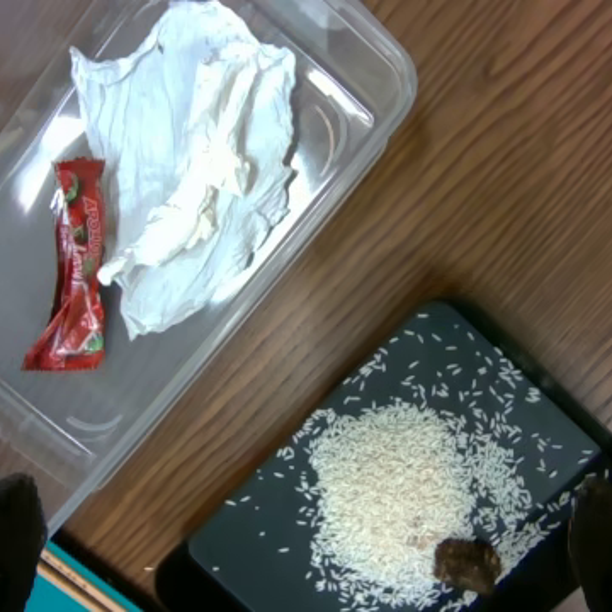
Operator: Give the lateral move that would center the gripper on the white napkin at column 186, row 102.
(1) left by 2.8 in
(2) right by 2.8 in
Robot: 1
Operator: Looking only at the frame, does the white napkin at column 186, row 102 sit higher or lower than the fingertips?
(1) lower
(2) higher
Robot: 2
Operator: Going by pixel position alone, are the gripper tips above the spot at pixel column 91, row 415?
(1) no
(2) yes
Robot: 1
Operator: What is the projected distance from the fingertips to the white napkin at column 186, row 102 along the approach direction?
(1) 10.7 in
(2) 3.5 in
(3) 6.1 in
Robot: 1
